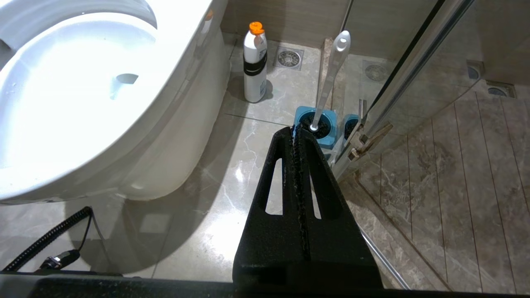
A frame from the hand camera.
### the cleaner broader than 10cm
no

### Guess how far the cleaner is from the lens. (in centimetres) Number only.
69.9

### Give the depth of the metal hinge relative to the camera. (in centimetres) Number only.
44.4

